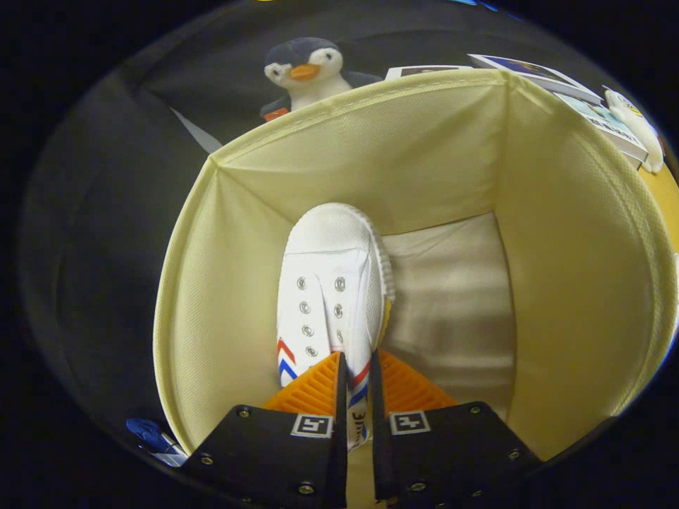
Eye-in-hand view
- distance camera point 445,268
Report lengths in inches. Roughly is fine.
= 8
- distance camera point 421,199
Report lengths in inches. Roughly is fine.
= 7
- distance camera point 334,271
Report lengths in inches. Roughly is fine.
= 5
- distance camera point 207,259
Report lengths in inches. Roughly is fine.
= 5
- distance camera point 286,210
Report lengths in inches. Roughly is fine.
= 8
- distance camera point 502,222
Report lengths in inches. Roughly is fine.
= 6
